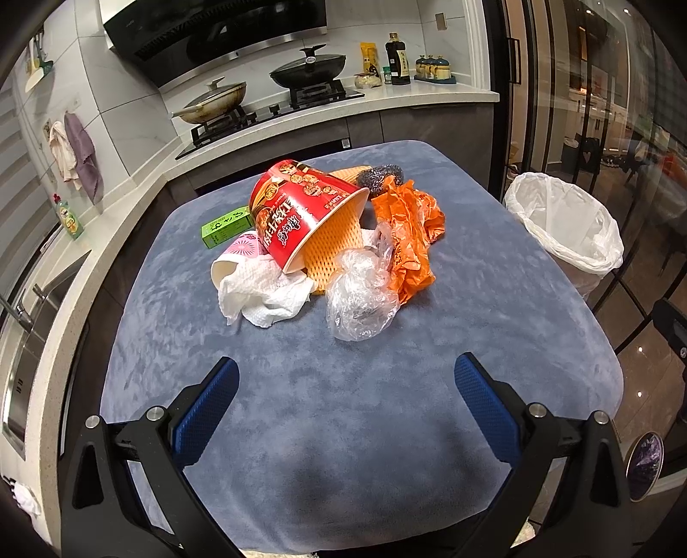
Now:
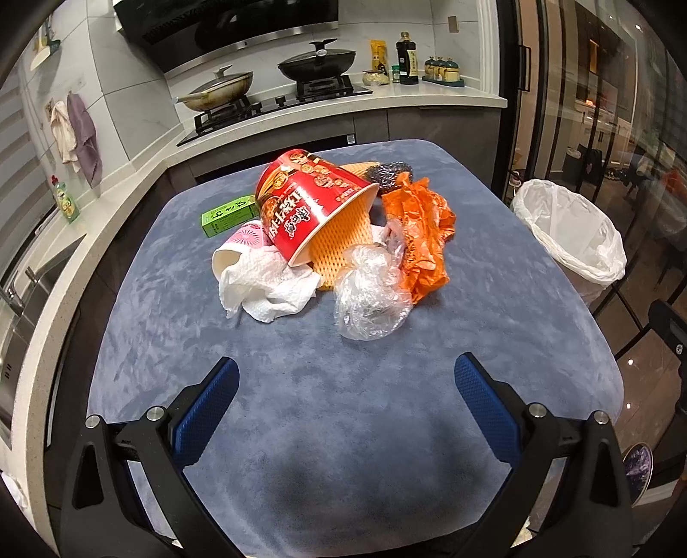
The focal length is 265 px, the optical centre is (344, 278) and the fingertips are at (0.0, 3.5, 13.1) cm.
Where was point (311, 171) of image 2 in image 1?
[300, 180]
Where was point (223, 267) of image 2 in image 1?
[221, 277]
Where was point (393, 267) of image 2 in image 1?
[381, 269]
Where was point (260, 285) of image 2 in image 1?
[256, 292]
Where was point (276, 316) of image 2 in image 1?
[274, 322]
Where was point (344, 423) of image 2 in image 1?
[339, 420]
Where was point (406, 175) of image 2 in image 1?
[392, 179]
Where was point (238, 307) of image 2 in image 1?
[237, 315]
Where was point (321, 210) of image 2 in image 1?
[311, 218]
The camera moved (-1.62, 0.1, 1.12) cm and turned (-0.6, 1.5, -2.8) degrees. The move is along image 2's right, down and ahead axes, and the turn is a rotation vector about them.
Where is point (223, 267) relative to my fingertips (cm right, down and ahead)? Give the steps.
Same point in image 1: (221, 277)
Lens distortion: too large to triangulate
Depth by eye ≈ 25.6 cm
Right of the camera ≈ -12.6 cm
Down from the camera ≈ -1.2 cm
Offset = (right, down, depth) - fingertips = (-12.6, -1.2, 25.6) - (0.0, 3.5, 13.1) = (-12.6, -4.7, 12.5) cm
If I closed now, would that point be between the fingertips? no
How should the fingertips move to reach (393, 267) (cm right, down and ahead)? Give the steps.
Same point in image 1: (381, 269)
Lens distortion: small
Without the rotation = (381, 269) rotated by (0.6, -1.5, 2.8) degrees = (374, 268)
Shift in x = 374 - 393 = -19 px
Pixels from centre = 374 - 344 = 30 px
Depth = (focal length · move right - pixels from centre · move ahead) / shift = (265 · (-1.62) - 30 · 1.12) / (-19) = (-429.3 - 33.6) / (-19) = -462.9 / (-19) = 24.4 cm
Right of the camera = (x - centre x) · depth / focal length = (393 - 344) · 24.4 / 265 = 4.5 cm
Down from the camera = (y - centre y) · depth / focal length = (267 - 278) · 24.4 / 265 = -1.0 cm
Offset = (right, down, depth) - fingertips = (4.5, -1.0, 24.4) - (0.0, 3.5, 13.1) = (4.5, -4.5, 11.3) cm
If I closed now, would that point be between the fingertips? no
